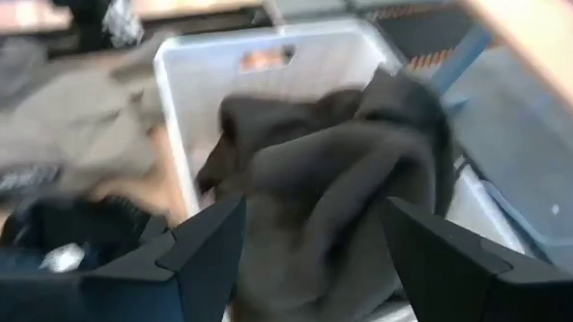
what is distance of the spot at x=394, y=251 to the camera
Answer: ~9.9 centimeters
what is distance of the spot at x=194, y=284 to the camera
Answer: ~6.5 centimeters
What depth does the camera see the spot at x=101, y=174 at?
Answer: ~47.7 centimeters
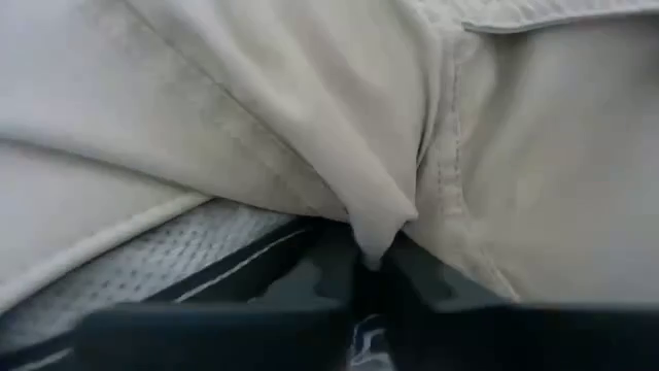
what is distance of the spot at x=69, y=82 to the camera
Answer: ~7.6 centimeters
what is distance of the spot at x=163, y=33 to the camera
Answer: ~7.9 centimeters
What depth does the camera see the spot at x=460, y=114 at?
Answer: ~10.5 centimeters
